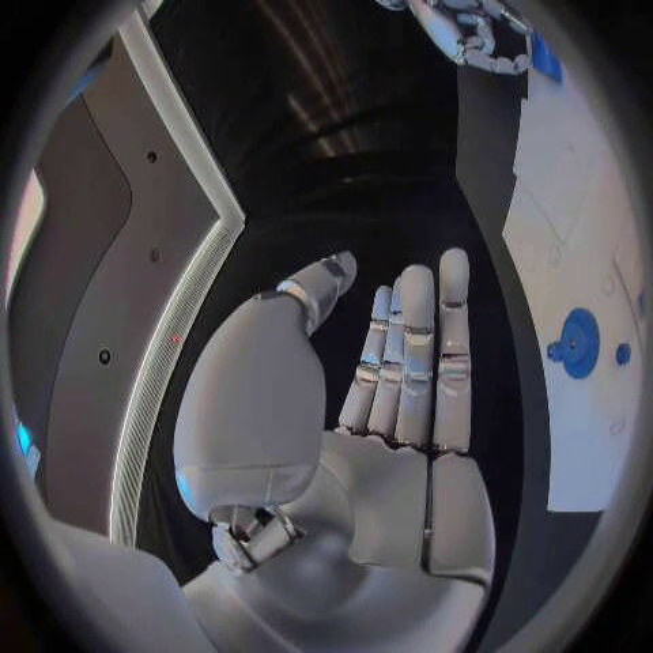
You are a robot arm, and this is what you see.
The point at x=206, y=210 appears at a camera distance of 1.206 m.
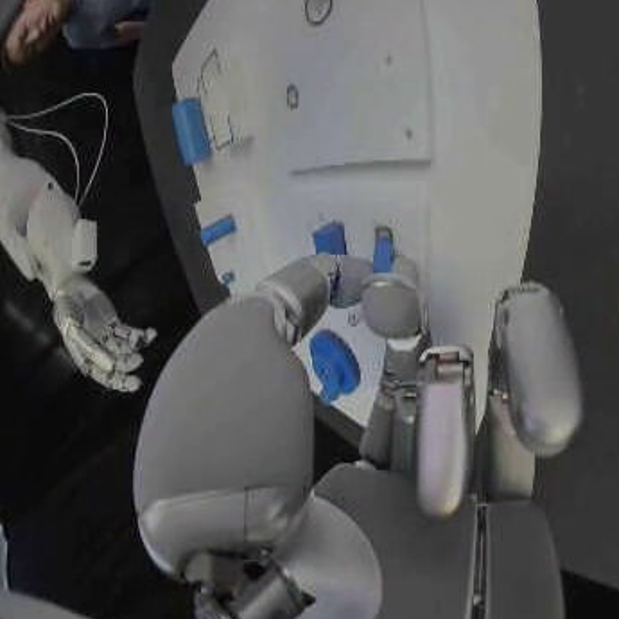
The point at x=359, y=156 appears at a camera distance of 0.123 m.
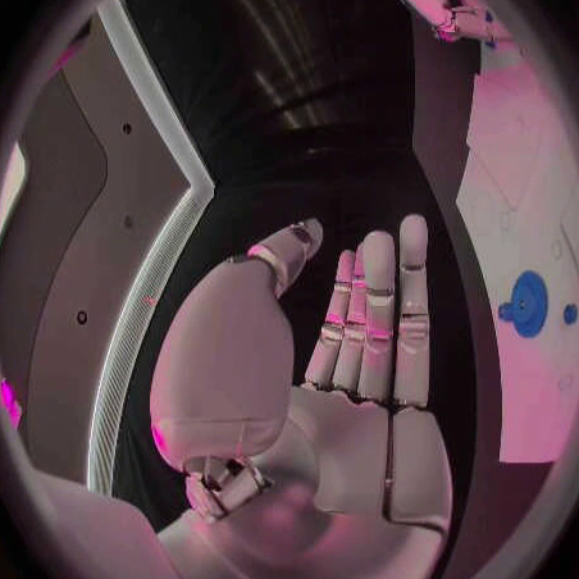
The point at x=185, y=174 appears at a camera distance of 1.261 m.
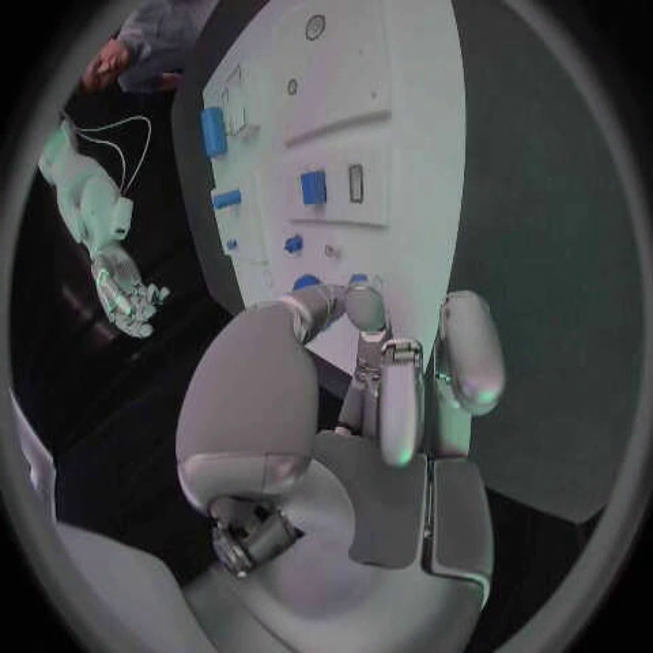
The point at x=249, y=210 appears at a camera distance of 0.218 m.
